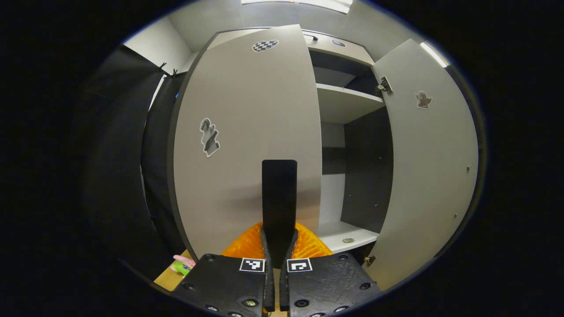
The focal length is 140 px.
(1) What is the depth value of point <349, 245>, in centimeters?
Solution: It's roughly 27.8 cm from the lens.
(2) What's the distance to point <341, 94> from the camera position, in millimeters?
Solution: Its depth is about 276 mm.
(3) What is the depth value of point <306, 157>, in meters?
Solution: I'd estimate 0.217 m.
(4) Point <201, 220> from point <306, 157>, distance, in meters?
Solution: 0.221 m
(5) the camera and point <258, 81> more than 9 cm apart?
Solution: yes
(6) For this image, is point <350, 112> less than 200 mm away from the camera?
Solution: no
